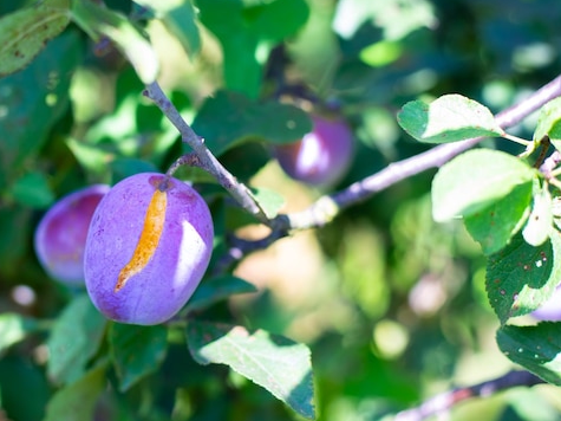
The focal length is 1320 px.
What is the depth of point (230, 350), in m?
0.403
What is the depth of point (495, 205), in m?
0.332
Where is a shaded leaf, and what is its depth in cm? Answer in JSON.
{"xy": [247, 122], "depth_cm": 44.4}
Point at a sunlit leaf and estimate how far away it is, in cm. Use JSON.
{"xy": [13, 40], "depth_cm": 37.1}
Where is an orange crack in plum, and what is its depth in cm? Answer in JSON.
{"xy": [145, 238], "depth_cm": 36.6}
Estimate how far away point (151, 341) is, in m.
0.428
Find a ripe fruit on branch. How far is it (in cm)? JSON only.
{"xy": [147, 248], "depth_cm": 36.6}
